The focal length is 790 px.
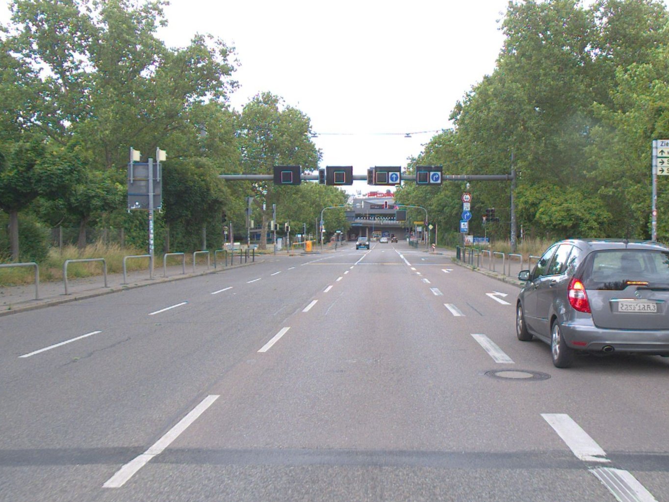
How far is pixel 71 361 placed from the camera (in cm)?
1040

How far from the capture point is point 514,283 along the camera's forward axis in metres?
27.0

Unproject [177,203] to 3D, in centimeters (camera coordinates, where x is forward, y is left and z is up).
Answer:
(4587, 890, 260)

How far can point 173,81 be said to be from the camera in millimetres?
37287

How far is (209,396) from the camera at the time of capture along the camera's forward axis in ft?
25.5

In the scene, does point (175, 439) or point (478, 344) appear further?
point (478, 344)

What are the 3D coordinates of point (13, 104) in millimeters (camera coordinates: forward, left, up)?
(37135, 14492, 6326)

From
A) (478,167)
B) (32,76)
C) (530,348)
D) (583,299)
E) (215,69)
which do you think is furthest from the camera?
(478,167)

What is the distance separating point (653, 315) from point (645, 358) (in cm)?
56

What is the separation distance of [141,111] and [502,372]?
31349mm

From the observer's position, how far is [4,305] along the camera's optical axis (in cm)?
1837

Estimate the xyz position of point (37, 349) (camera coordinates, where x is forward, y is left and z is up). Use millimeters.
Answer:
(11644, 4207, -1329)

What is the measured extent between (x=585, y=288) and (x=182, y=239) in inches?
1700

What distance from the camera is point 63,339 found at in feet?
41.7

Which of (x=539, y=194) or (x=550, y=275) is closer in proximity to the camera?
(x=550, y=275)

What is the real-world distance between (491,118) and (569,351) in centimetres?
3714

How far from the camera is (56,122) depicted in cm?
4070

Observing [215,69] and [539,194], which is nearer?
[215,69]

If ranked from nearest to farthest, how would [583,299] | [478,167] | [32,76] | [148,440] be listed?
[148,440] < [583,299] < [32,76] < [478,167]

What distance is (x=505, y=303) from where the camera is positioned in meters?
18.6

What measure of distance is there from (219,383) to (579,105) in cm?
4004

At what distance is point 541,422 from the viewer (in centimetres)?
671

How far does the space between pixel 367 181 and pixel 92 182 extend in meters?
24.2
